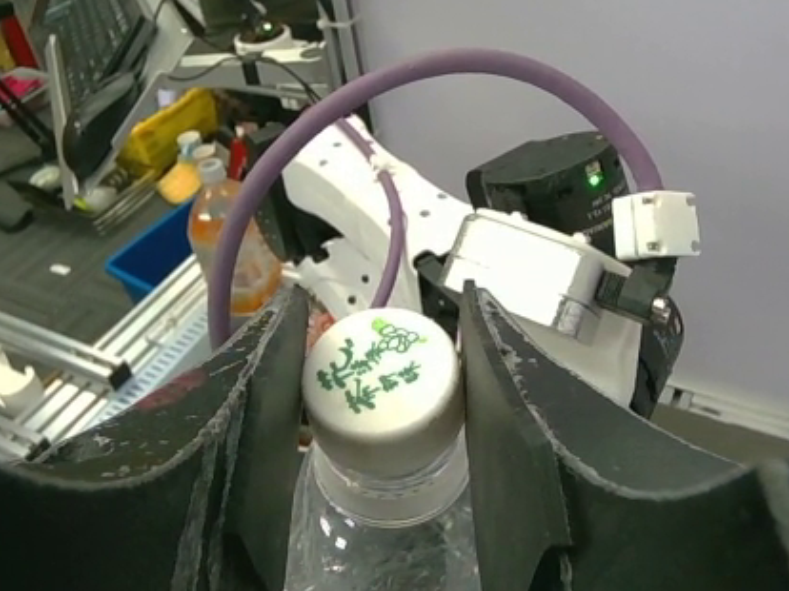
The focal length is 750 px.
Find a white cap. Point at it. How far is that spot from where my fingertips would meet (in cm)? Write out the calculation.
Where the fingertips would meet: at (387, 302), depth: about 14.9 cm
White cap: at (382, 374), depth: about 13.1 cm
Ahead = object depth - fingertip depth = 13.1 - 14.9 = -1.8 cm
Right of the fingertips: about 0.0 cm
Down from the fingertips: about 1.0 cm
Total distance = sqrt(ahead^2 + right^2 + down^2) = sqrt((-1.8)^2 + 0.0^2 + 1.0^2) = 2.1 cm
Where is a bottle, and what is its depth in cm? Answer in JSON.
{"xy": [382, 561], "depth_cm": 14.7}
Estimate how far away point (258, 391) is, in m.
0.10
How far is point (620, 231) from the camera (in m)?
0.21
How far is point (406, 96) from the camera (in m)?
0.80
